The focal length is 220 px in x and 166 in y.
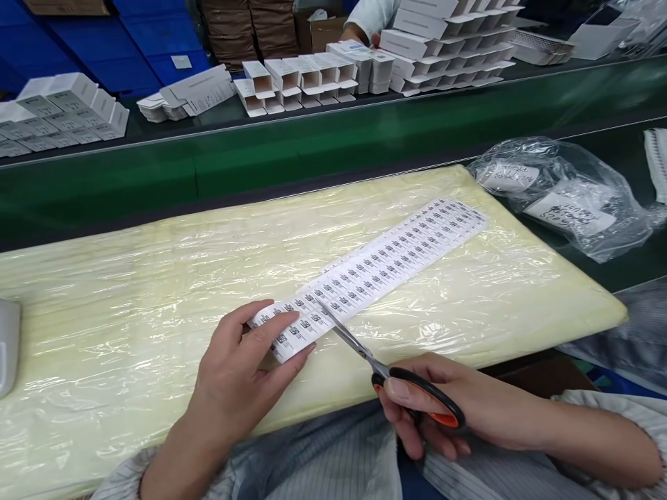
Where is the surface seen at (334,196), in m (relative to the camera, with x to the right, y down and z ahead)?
(0.001, -0.116, 0.354)

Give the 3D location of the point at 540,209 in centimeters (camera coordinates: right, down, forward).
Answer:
(31.0, -8.1, 34.7)

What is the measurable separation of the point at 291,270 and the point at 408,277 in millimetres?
150

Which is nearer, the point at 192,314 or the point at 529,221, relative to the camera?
the point at 192,314

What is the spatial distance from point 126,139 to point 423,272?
0.75 m

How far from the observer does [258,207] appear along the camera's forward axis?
13.28 inches

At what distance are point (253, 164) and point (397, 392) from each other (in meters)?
0.50

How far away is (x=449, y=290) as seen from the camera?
28.0 cm

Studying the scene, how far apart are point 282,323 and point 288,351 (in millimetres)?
31

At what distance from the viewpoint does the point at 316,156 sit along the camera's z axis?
463 mm

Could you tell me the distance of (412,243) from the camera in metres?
0.31

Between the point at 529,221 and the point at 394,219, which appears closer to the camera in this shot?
the point at 394,219

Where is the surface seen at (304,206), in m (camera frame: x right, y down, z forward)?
(-0.046, -0.092, 0.339)

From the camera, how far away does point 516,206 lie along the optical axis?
1.229 ft

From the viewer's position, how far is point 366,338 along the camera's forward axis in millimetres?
247

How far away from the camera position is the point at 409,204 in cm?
34.6

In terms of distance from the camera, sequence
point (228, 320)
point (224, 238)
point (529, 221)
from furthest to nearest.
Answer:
point (529, 221) → point (224, 238) → point (228, 320)

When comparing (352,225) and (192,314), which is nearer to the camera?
(192,314)

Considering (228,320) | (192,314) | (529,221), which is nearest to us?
(228,320)

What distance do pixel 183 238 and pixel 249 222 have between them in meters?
0.10

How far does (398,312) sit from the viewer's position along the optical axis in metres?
0.26

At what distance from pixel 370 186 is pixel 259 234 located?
21.2 centimetres

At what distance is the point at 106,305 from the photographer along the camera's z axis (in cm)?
25.3
